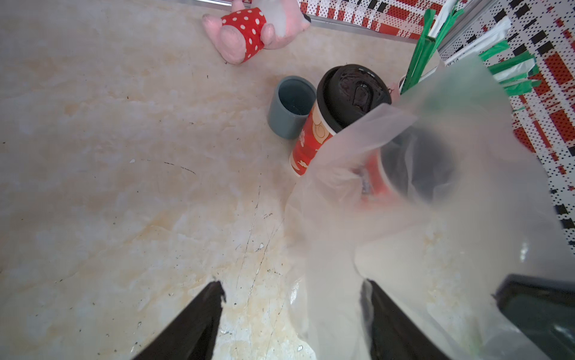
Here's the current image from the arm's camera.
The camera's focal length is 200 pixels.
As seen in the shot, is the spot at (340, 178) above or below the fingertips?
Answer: The spot at (340, 178) appears above the fingertips in the shot.
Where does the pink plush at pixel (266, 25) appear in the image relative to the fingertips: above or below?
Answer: In the image, the pink plush at pixel (266, 25) is above the fingertips.
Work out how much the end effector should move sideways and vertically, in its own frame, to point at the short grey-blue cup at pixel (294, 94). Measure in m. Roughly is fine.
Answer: It's 0.01 m to the right and 0.05 m up.
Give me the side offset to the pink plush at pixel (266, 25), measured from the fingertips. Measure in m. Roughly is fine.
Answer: 0.04 m to the left, approximately.
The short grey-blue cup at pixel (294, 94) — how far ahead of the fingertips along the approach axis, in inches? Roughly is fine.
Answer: 12 in.
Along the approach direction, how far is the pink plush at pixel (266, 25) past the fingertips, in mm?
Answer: 360 mm or so.
